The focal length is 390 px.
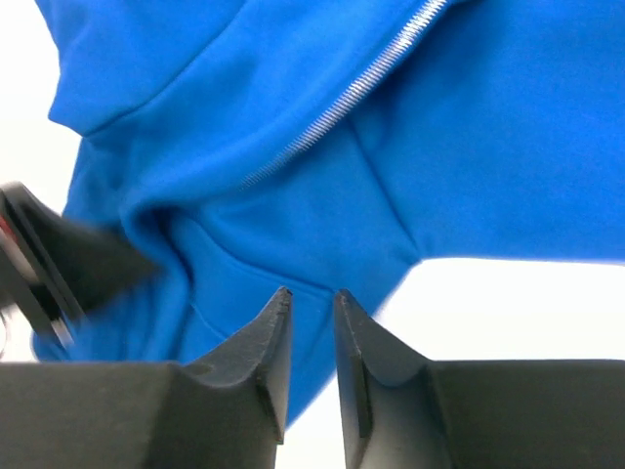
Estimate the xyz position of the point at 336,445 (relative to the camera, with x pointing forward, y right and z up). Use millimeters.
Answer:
(270, 14, -147)

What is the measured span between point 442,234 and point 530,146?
2.85 inches

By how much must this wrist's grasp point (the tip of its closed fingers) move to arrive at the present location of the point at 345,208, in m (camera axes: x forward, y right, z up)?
(0.111, 0.021, 0.042)

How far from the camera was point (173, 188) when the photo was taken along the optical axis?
0.885ft

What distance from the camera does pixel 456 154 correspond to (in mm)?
235

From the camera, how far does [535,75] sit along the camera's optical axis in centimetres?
22.6

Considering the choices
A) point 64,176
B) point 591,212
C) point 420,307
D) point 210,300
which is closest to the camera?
point 591,212

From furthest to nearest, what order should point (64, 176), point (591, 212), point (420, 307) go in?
point (64, 176) → point (420, 307) → point (591, 212)

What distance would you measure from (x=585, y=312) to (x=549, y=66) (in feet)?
0.474

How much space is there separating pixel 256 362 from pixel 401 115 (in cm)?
21.1

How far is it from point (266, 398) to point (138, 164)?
0.356 m

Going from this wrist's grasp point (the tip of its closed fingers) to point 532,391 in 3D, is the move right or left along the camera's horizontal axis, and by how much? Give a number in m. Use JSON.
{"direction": "right", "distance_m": 0.020}

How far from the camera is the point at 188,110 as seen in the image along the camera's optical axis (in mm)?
327

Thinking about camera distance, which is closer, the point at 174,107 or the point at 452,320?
the point at 452,320

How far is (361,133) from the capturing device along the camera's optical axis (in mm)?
256

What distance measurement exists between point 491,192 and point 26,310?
0.969ft

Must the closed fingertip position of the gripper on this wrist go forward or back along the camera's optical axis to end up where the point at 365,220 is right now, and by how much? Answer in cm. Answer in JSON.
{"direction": "forward", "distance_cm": 10.5}

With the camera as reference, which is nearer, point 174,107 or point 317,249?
point 317,249

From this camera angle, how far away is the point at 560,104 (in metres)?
0.222

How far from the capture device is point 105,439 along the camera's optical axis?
0.030 metres

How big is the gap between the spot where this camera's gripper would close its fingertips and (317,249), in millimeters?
120

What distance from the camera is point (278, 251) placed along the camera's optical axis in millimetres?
277

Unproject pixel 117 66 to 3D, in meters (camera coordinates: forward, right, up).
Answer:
(0.347, -0.182, 0.155)

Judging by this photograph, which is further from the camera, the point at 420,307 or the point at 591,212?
the point at 420,307

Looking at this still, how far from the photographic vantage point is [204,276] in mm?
310

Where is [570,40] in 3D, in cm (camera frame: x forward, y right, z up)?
(22.0, 14.7, 11.4)

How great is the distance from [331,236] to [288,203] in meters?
0.039
